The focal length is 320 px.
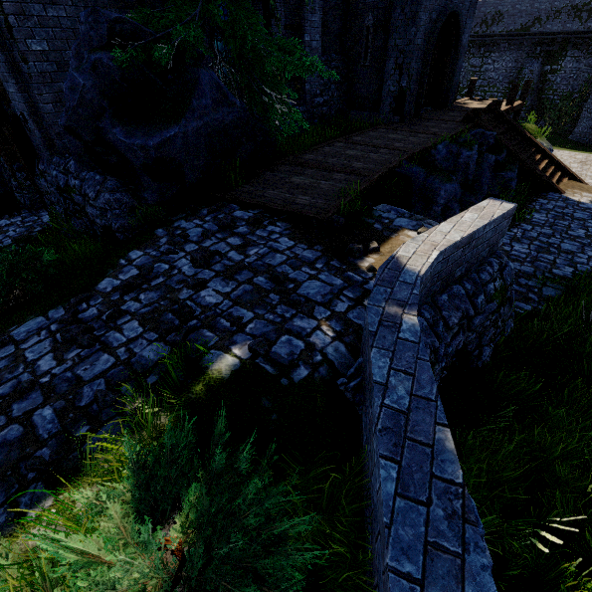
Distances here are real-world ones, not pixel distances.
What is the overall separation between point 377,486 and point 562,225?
39.4ft

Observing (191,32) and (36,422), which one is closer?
(36,422)

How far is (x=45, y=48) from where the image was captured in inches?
274

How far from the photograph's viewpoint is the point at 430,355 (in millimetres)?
3934

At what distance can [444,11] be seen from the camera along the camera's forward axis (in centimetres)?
1263

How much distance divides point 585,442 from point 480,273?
268 cm

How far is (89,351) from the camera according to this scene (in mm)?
3638

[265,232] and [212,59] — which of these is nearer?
[265,232]

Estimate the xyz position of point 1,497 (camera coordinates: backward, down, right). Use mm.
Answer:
(-2429, 1522, -2217)

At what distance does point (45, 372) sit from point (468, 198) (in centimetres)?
1146

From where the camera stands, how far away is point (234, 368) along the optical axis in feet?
10.8

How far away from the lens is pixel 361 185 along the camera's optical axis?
7.41m

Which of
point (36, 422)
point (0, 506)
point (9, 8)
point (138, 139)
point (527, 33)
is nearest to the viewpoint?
point (0, 506)

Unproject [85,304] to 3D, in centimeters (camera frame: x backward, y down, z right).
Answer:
(-459, 13, -300)

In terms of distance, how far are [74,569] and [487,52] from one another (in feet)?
148

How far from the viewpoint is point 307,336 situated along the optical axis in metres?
3.64

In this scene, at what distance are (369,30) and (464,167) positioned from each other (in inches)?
314

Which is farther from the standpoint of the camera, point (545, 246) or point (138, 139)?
point (545, 246)

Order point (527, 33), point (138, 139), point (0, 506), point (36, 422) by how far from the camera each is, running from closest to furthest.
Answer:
point (0, 506), point (36, 422), point (138, 139), point (527, 33)

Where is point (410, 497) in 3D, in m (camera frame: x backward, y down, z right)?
(-1.76, 1.13, 0.64)

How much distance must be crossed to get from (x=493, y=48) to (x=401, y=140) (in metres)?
32.6

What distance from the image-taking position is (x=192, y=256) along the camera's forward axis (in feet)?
16.5

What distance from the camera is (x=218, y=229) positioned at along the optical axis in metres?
5.96
